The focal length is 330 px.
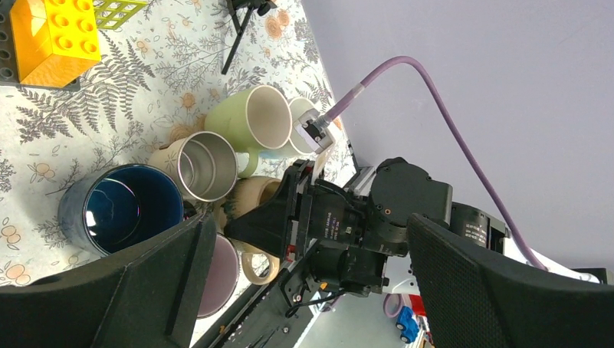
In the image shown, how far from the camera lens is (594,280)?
0.379 meters

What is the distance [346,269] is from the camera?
21.07 inches

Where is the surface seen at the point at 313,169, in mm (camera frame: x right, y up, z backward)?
(7, 5, -336)

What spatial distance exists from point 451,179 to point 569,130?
234mm

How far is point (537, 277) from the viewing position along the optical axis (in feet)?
0.235

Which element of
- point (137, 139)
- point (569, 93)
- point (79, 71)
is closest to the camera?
point (79, 71)

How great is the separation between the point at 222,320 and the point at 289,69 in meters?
0.434

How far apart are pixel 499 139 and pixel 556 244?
26.6cm

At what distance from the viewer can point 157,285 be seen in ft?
0.313

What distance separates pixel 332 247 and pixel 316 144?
1.152 ft

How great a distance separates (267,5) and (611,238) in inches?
29.79

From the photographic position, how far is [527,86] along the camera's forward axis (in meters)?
0.572

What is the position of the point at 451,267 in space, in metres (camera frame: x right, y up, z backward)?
(0.044, -0.028, -0.098)

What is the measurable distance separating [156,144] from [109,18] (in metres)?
0.142

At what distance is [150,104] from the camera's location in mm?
402

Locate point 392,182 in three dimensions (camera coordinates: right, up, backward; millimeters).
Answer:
(72, -7, -276)

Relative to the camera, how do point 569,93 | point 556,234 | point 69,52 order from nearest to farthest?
point 69,52 → point 569,93 → point 556,234

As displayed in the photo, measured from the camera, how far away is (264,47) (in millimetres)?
562

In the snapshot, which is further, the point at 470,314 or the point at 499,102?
the point at 499,102

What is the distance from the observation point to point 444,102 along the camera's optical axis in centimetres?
66.1

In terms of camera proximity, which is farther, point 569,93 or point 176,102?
point 569,93

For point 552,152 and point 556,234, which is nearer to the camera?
point 552,152

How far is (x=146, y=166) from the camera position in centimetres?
30.7
